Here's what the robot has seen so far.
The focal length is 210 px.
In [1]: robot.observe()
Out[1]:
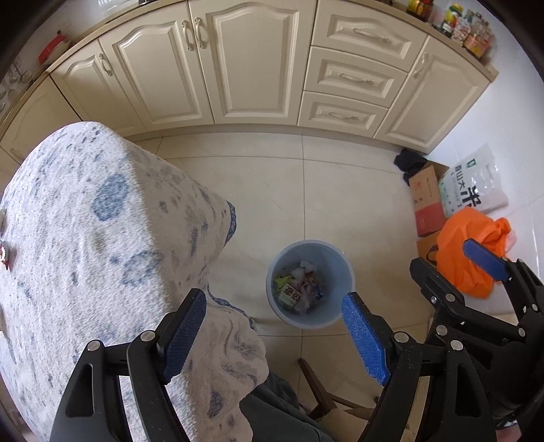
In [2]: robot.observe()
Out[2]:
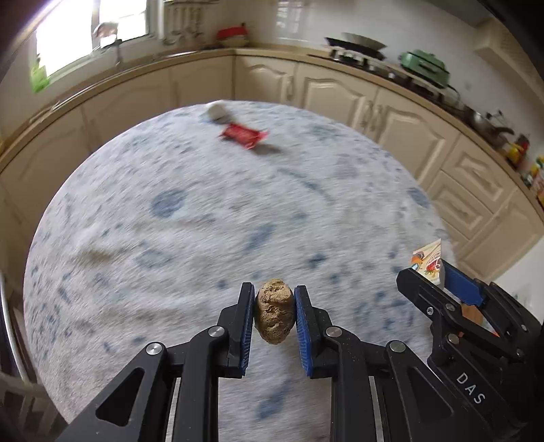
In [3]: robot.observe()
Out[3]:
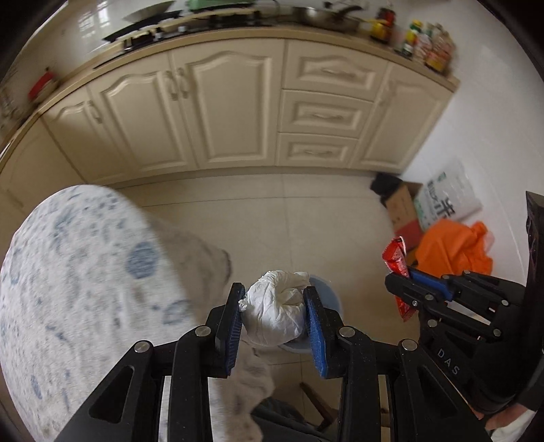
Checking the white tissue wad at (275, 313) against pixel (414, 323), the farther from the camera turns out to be pixel (414, 323).
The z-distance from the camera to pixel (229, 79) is 608 millimetres.
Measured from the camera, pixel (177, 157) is 938 millimetres away.
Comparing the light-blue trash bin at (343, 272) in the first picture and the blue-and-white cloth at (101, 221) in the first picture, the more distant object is the light-blue trash bin.
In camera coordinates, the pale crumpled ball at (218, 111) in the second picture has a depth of 296 millimetres.
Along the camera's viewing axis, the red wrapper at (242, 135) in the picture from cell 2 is 263 millimetres out.
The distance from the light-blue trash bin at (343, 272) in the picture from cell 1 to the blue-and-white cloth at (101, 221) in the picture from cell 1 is 586 millimetres.
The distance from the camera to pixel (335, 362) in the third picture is 63 millimetres.
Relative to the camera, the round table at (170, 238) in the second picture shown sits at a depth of 173 millimetres.
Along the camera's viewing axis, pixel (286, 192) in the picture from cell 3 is 1093 millimetres out.
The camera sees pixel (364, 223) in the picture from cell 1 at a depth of 872 millimetres.
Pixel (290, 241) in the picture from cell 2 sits 182 millimetres from the camera.
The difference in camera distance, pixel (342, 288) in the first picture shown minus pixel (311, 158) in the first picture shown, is -358 millimetres.
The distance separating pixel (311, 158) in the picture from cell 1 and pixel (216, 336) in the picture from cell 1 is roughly 949 millimetres.
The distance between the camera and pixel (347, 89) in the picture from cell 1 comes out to 657 millimetres.
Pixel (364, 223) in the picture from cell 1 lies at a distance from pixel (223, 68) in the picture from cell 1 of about 876 millimetres.
